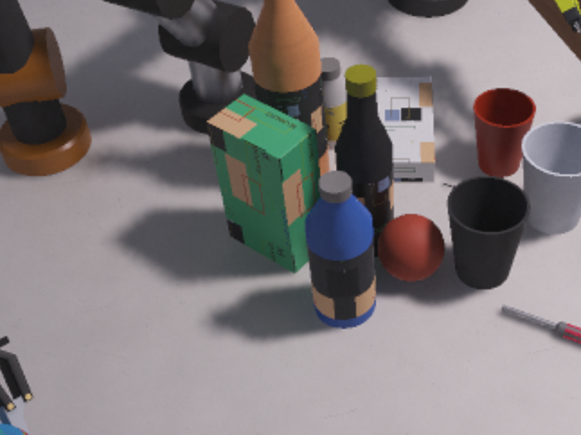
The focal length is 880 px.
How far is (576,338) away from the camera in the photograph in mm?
857

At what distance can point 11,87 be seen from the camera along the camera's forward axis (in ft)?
3.391

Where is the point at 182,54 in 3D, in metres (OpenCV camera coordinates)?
(-0.129, -0.198, 1.083)

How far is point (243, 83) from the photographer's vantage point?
1.159 meters

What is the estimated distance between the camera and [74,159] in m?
1.119

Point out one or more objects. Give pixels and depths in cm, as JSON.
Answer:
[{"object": "box", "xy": [267, 178], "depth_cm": 88.3}]

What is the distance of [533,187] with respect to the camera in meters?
0.930

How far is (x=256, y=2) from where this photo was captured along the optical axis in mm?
1358

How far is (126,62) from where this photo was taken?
1.275m

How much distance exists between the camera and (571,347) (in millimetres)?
862

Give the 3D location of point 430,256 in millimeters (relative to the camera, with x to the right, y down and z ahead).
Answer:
(146, 40, 898)
